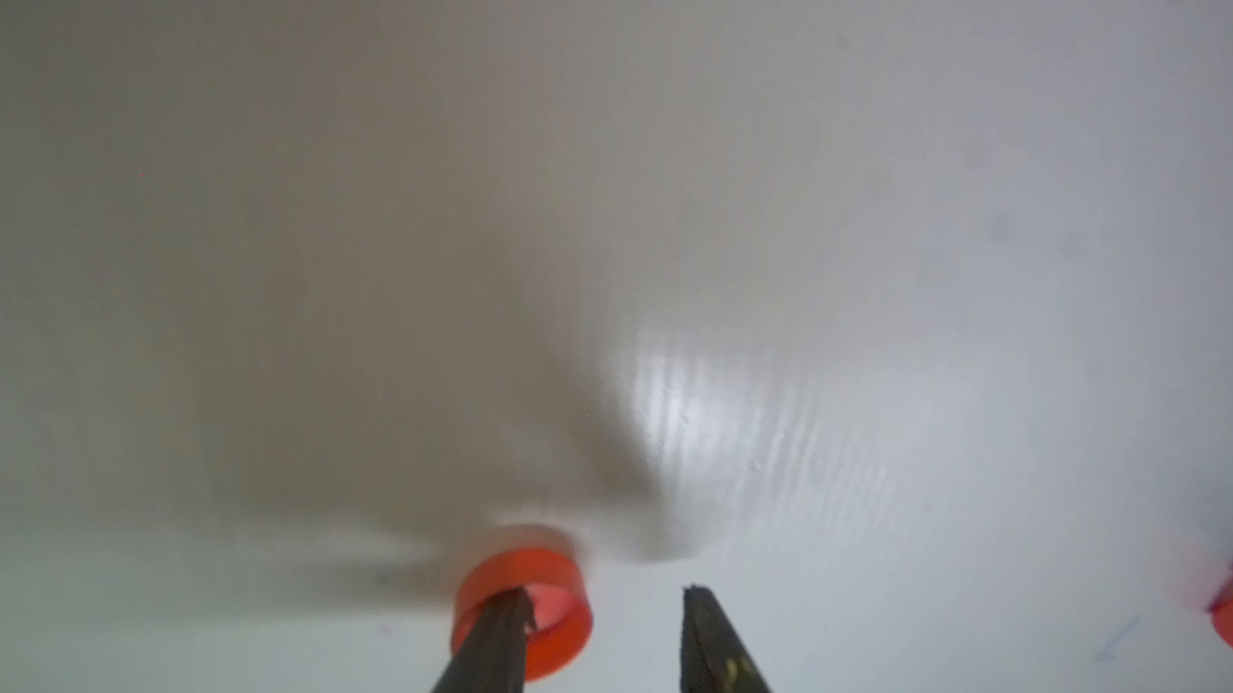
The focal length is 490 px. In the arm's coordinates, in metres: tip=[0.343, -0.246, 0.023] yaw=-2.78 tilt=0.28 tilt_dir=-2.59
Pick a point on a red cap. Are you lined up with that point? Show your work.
Red cap: at (559, 646)
Going straight down, the gripper lands at: (598, 595)
Gap right in the image ≈ -0.009 m
Gap up in the image ≈ -0.010 m
Image right, in the arm's axes = (cos(yaw), sin(yaw)) = (cos(-2.78), sin(-2.78)) = (-0.935, -0.354)
Image up, in the arm's axes = (-sin(yaw), cos(yaw)) = (0.354, -0.935)
Move = gap right × image right + gap up × image up = -0.009 × (-0.935, -0.354) + (-0.010) × (0.354, -0.935) = (0.005, 0.013) m
Target = tip + move = (0.343, -0.246) + (0.005, 0.013) = (0.348, -0.233) m
Distance to move = √(0.005² + 0.013²) = 0.014 m
Lined up (within 0.02 m)? 0.014 < 0.02, so yes
